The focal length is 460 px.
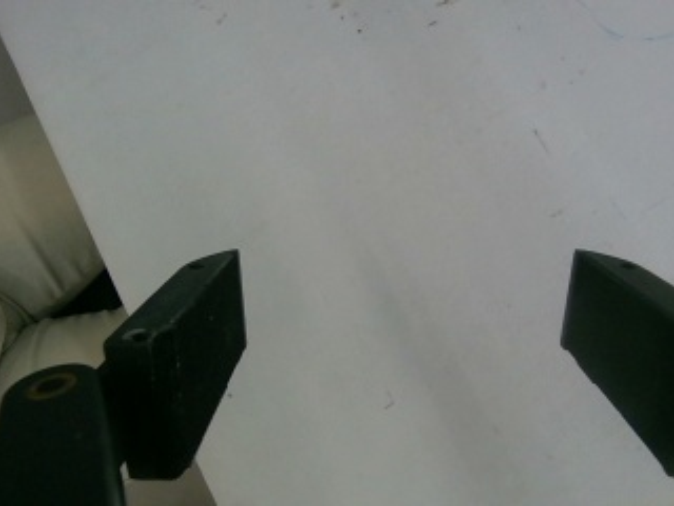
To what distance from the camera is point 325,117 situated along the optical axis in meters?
0.25

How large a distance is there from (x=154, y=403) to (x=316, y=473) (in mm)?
180

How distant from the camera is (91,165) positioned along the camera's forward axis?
268 millimetres

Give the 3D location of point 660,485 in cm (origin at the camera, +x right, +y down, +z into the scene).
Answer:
(15.2, 10.9, 20.5)

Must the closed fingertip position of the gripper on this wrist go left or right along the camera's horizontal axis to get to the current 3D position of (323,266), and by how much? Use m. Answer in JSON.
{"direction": "left", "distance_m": 0.022}

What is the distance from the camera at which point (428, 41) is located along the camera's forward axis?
0.25 m

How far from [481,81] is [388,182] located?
7.6 centimetres

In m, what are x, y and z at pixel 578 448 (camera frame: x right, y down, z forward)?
(0.116, 0.093, 0.212)

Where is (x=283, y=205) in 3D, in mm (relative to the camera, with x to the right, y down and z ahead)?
(-29, -26, 249)

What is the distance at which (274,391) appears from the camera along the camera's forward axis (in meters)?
0.23

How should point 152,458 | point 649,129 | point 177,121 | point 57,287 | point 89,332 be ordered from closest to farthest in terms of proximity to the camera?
point 152,458 → point 649,129 → point 177,121 → point 89,332 → point 57,287

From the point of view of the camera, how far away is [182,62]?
0.27m

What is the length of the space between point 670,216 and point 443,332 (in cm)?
13.0

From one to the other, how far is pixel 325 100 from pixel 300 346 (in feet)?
0.44

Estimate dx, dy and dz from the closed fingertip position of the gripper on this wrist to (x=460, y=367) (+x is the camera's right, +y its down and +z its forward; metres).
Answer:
(0.047, 0.051, 0.113)

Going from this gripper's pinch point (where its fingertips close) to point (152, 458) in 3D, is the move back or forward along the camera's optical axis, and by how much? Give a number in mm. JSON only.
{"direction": "back", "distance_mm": 38}

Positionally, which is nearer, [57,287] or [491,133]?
[491,133]

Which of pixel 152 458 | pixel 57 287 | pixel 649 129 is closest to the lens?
pixel 152 458

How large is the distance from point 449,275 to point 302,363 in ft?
0.29

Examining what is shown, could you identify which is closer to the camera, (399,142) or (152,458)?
(152,458)

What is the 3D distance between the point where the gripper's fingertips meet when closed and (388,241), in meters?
0.13

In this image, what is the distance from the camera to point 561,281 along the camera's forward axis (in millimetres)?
224

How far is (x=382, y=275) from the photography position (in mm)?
237

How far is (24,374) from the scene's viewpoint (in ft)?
1.29

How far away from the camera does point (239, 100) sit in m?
0.26

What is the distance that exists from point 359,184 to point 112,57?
16.8 cm

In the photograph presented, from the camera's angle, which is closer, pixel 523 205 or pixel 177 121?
pixel 523 205
